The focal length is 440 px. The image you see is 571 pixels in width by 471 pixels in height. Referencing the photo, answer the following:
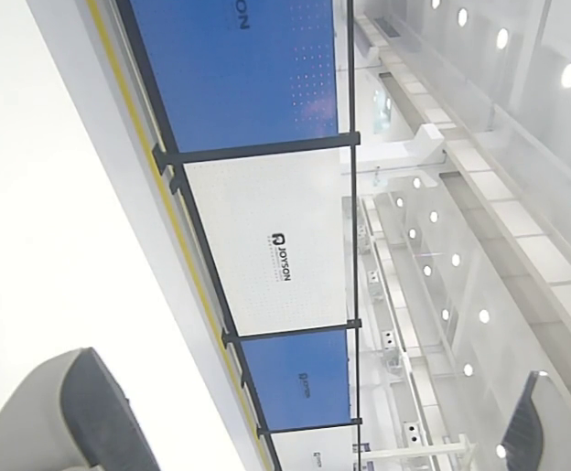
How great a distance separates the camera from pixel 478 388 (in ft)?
16.059

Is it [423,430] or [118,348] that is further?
[423,430]

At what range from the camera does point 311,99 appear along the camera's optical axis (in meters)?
2.263

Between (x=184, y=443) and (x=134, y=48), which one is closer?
(x=184, y=443)

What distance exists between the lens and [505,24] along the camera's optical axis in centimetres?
463.6

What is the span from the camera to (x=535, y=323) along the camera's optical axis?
160.38 inches

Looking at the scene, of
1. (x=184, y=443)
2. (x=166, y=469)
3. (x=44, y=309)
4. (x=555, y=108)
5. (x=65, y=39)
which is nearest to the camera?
(x=44, y=309)

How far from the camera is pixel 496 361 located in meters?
4.515

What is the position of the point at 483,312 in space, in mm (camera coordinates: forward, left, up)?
(4878, -2390, -890)

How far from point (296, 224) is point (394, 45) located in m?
5.836

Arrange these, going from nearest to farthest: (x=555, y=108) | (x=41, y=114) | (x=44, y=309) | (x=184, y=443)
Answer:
(x=44, y=309), (x=41, y=114), (x=184, y=443), (x=555, y=108)

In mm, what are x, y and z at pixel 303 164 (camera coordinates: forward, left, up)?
(2217, -93, 330)

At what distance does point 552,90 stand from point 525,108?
1.364 feet

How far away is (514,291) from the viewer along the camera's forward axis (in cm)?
444.9

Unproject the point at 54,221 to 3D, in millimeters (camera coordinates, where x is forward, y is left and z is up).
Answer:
(377, 192, 9)

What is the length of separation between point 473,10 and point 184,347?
569.5 centimetres

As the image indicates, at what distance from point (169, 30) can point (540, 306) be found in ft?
13.026

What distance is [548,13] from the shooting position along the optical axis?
400.3 centimetres

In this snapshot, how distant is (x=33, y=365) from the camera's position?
306 mm

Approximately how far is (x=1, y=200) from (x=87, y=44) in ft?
6.344

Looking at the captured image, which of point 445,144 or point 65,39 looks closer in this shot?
point 65,39

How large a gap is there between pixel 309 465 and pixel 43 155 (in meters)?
3.874

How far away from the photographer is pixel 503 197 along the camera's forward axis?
4573mm
